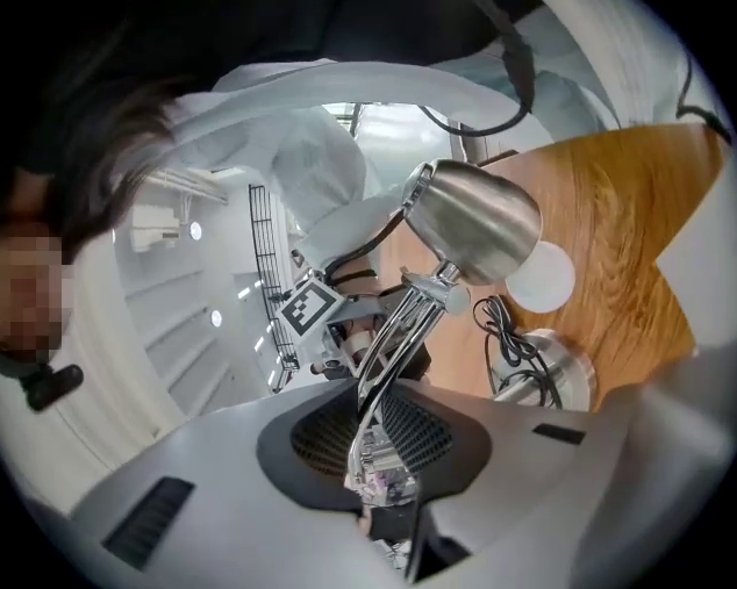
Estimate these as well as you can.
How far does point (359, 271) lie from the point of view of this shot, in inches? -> Approximately 8.6 inches
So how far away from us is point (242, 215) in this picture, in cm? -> Approximately 553.6 centimeters
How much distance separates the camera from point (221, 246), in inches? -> Approximately 222.3 inches
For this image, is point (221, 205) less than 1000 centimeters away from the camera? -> Yep
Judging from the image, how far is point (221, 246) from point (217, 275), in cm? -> Approximately 117.8 centimeters
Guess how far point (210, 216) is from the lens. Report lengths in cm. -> Approximately 503.6 centimeters
